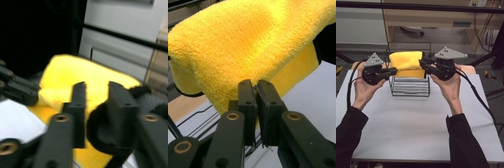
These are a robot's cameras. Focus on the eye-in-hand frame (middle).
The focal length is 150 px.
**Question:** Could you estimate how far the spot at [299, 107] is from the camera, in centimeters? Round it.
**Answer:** Roughly 40 centimeters.

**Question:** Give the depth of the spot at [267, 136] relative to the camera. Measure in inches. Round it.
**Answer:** Around 3 inches.

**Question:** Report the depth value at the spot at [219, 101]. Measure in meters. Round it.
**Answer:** Approximately 0.12 meters.

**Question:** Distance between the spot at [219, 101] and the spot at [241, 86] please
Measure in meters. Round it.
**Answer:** ~0.03 meters

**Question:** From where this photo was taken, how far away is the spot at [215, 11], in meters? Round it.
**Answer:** Approximately 0.12 meters.

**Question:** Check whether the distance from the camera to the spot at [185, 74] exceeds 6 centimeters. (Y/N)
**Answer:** Y

